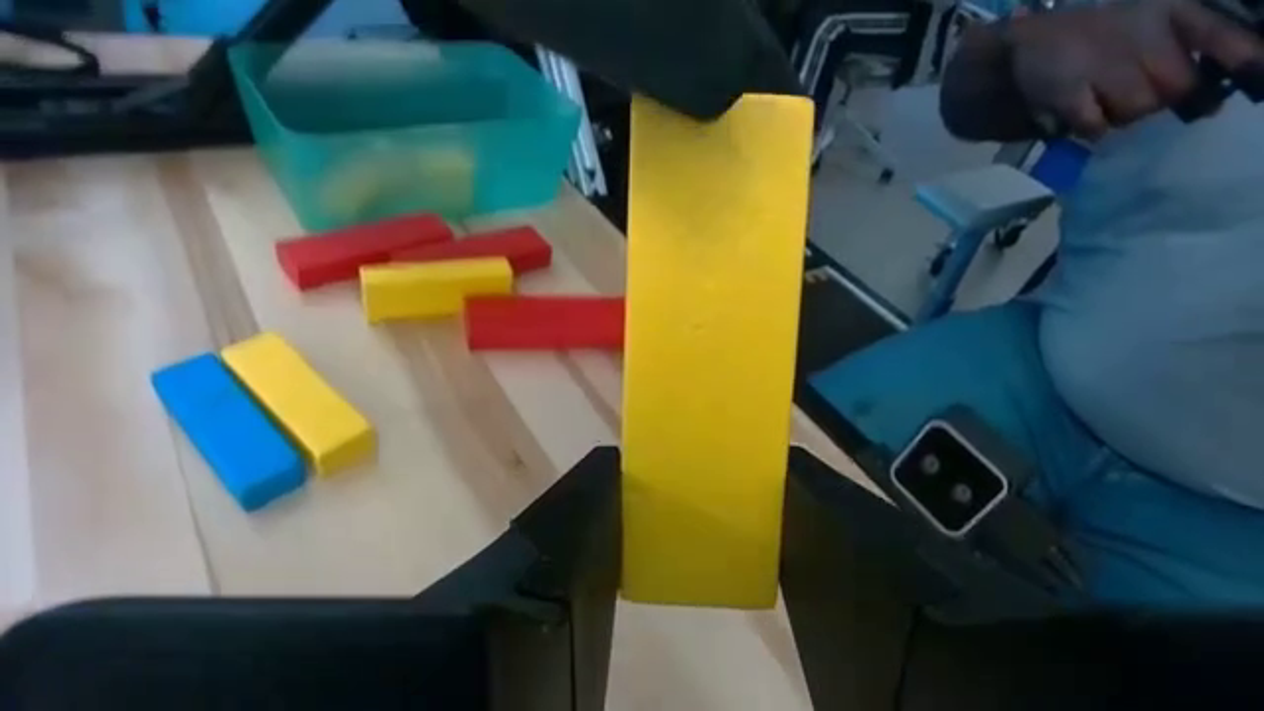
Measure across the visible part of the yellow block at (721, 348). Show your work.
True span ~ 2.4 cm
Edge pixels: (622, 344), (794, 352)
Span in the image = sqrt((794 - 622)**2 + (352 - 344)**2) = 172 px
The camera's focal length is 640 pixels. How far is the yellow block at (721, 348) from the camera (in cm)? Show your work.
Distance = focal length * true span / span in the image = 640 * 2.4 / 172 = 8.9 cm
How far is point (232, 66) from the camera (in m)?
0.371
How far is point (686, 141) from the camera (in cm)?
8.4
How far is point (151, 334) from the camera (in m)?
0.290
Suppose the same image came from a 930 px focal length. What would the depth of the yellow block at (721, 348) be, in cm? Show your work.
Distance = focal length * true span / span in the image = 930 * 2.4 / 172 = 13.0 cm
